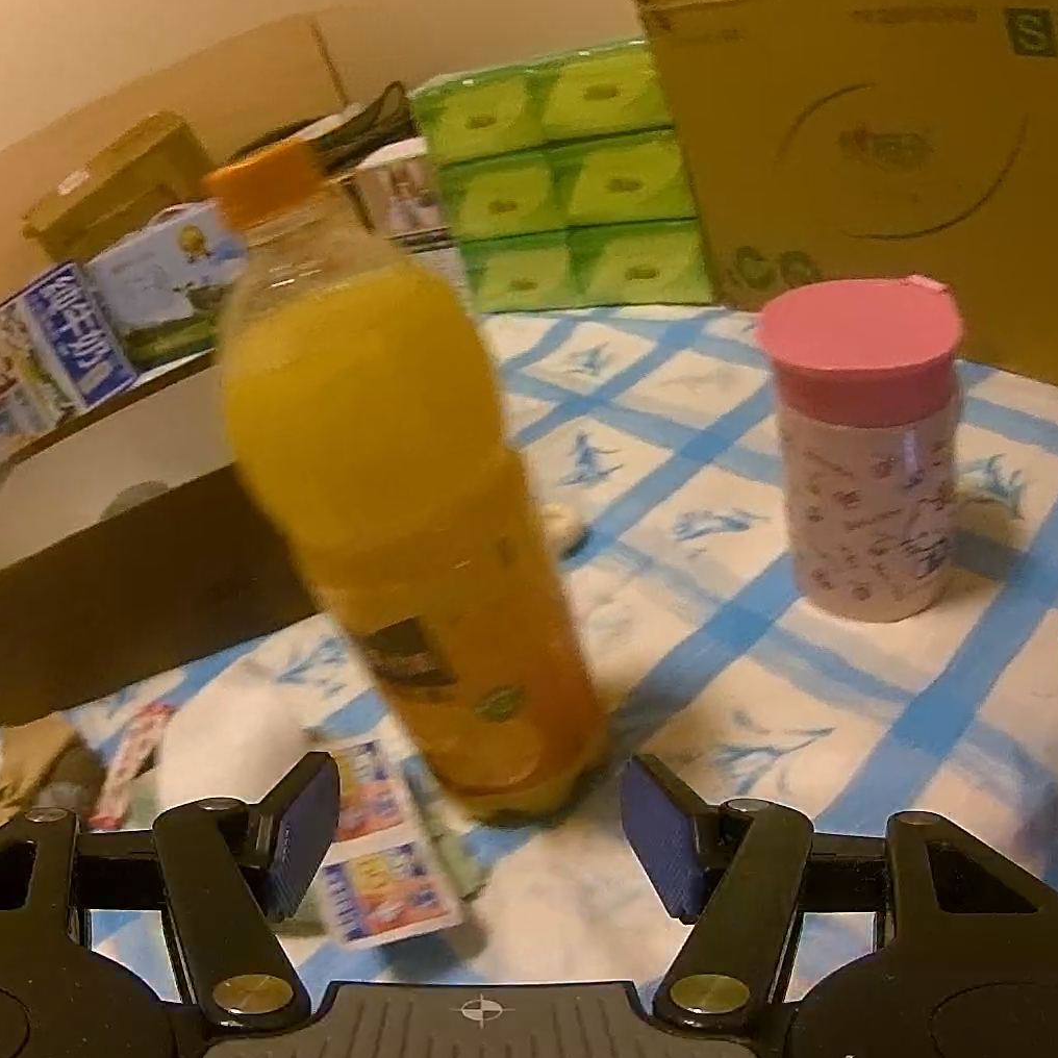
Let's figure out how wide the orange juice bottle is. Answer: Width-wise, the orange juice bottle comes in at 8.1 cm.
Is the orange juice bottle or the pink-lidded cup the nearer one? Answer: Between the orange juice bottle and the pink-lidded cup, the one closer to the camera is the orange juice bottle.
